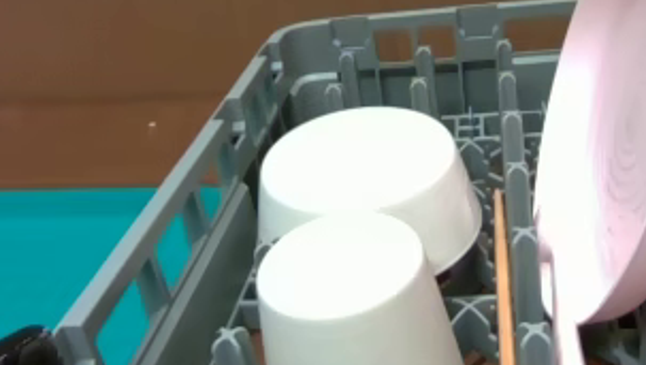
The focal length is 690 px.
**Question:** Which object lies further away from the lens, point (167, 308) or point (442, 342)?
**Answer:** point (167, 308)

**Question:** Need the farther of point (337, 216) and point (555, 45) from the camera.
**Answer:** point (555, 45)

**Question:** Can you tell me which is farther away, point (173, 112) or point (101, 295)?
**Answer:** point (173, 112)

